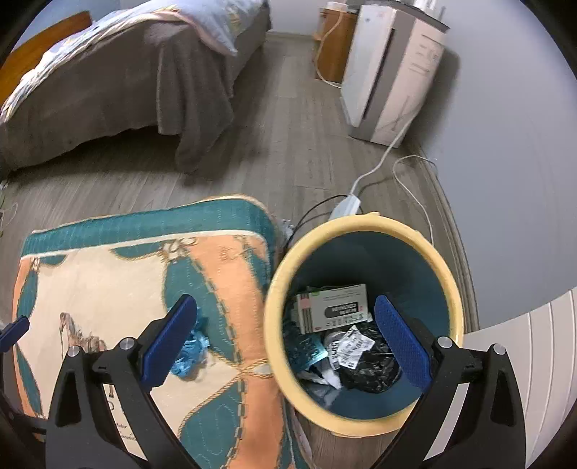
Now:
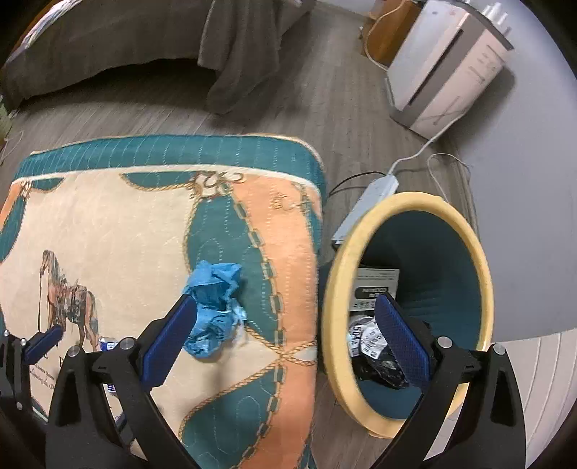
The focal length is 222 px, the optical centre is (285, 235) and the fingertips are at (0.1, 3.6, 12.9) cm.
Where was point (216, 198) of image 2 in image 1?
[179, 260]
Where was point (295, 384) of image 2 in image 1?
[258, 393]
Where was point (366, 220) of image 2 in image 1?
[290, 255]
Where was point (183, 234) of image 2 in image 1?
[160, 290]
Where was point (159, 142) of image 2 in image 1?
[133, 220]
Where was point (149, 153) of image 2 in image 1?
[127, 230]
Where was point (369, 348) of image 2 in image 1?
[345, 360]
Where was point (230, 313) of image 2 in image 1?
[196, 342]
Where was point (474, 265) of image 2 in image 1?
[431, 267]
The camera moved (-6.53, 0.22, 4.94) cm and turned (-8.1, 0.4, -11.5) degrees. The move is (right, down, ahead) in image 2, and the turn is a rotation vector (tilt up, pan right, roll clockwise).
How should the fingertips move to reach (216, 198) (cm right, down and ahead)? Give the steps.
Match in image 1: (179, 260)
Lens distortion: too large to triangulate
Depth by eye ≈ 19.0 cm
Right of the camera ≈ -6.1 cm
Down from the camera ≈ -3.3 cm
From the fingertips = (right, down, depth) - fingertips = (-6.1, -3.3, 19.0) - (0.1, 3.6, 12.9) = (-6.2, -6.9, 6.1) cm
Between the fingers? no
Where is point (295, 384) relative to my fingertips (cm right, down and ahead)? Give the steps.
Match in image 1: (258, 393)
Lens distortion: too large to triangulate
Depth by eye ≈ 14.9 cm
Right of the camera ≈ 0.8 cm
Down from the camera ≈ 11.9 cm
From the fingertips = (right, down, depth) - fingertips = (0.8, 11.9, 14.9) - (0.1, 3.6, 12.9) = (0.7, 8.3, 2.0) cm
Between the fingers? no
